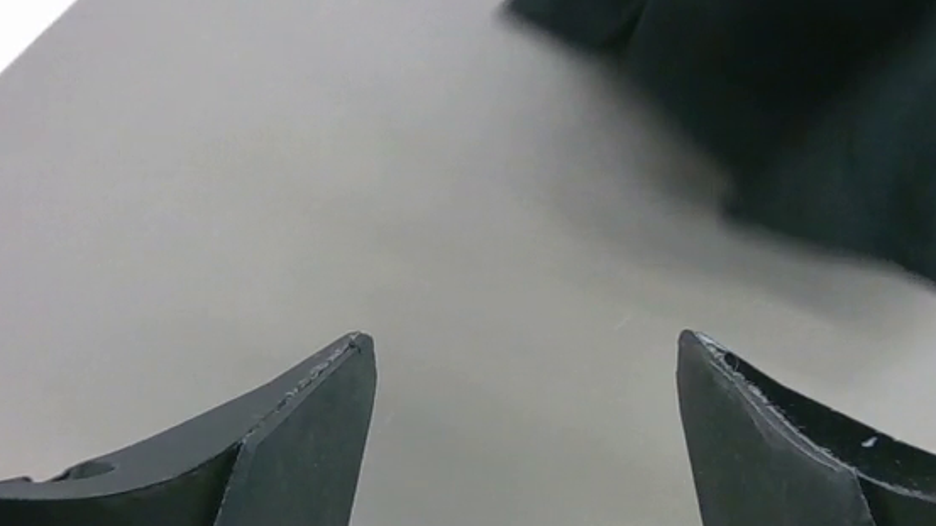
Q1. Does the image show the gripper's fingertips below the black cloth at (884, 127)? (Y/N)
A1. Y.

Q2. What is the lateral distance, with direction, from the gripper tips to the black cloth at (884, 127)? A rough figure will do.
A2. Probably 13 cm to the right.

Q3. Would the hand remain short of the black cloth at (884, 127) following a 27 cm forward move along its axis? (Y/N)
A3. N

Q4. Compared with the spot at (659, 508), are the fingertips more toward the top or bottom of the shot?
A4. The fingertips are nearer the top of the shot than the spot at (659, 508).

